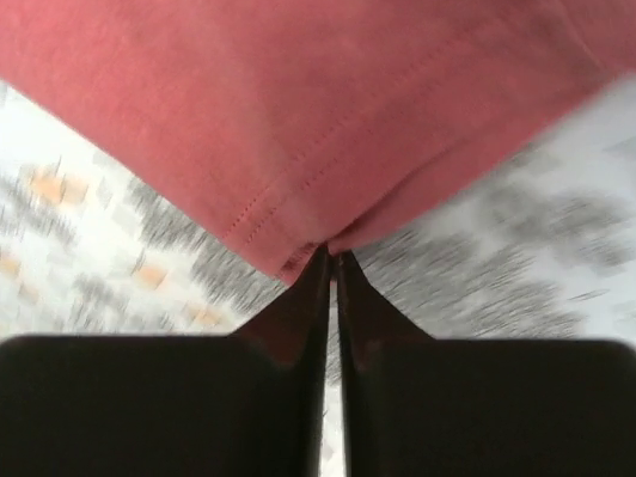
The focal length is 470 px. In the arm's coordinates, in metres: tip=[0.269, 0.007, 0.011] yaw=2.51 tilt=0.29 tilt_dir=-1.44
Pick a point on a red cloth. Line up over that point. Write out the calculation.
Red cloth: at (309, 69)
Going straight down, the gripper lands at: (334, 251)
Gap right in the image ~ -0.006 m
Gap up in the image ~ 0.061 m
Image right, in the arm's axes = (cos(yaw), sin(yaw)) = (cos(2.51), sin(2.51)) = (-0.807, 0.590)
Image up, in the arm's axes = (-sin(yaw), cos(yaw)) = (-0.590, -0.807)
Move = gap right * image right + gap up * image up = -0.006 * (-0.807, 0.590) + 0.061 * (-0.590, -0.807) = (-0.031, -0.053) m
New position = tip + move = (0.269, 0.007) + (-0.031, -0.053) = (0.238, -0.046) m
Distance to move = sqrt((-0.031)**2 + (-0.053)**2) = 0.061 m
Lined up already (within 0.02 m)? 0.061 >= 0.02, so no
